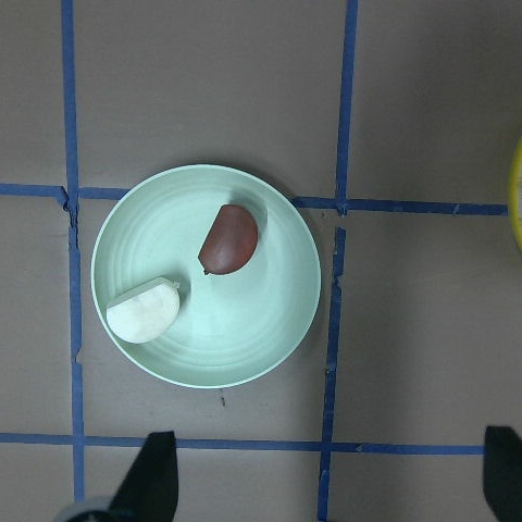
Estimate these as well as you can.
In reality, the plate is 0.202 meters wide.
